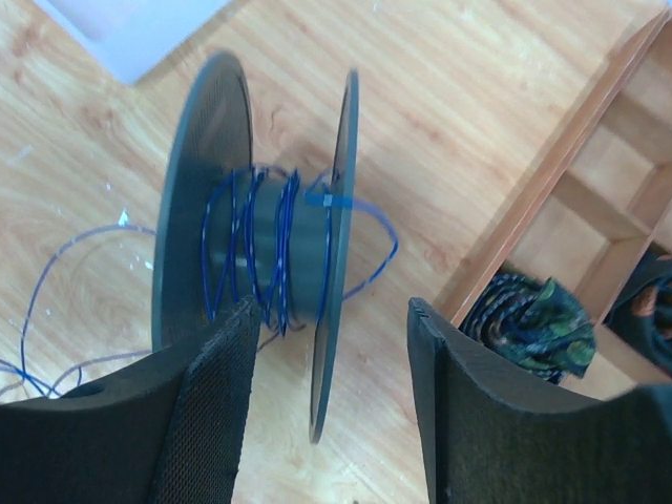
- Could you estimate how far the wooden compartment tray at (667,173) is from the fingertips of the gripper, in m? Round it. Reply in plain English.
- About 0.36 m from the wooden compartment tray.
